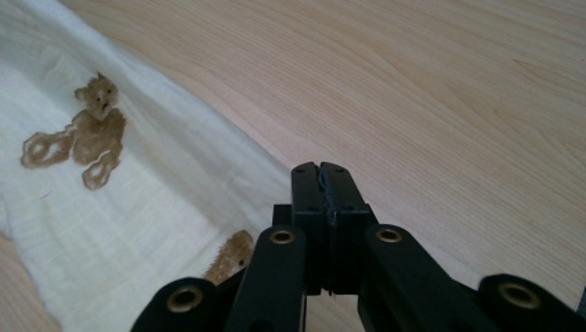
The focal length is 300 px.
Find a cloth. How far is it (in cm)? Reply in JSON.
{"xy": [125, 237], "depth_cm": 15.4}
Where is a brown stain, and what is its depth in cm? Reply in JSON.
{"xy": [90, 137], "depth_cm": 18.6}
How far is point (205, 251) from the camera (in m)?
0.150
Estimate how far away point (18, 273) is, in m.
0.146
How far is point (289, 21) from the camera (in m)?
0.247
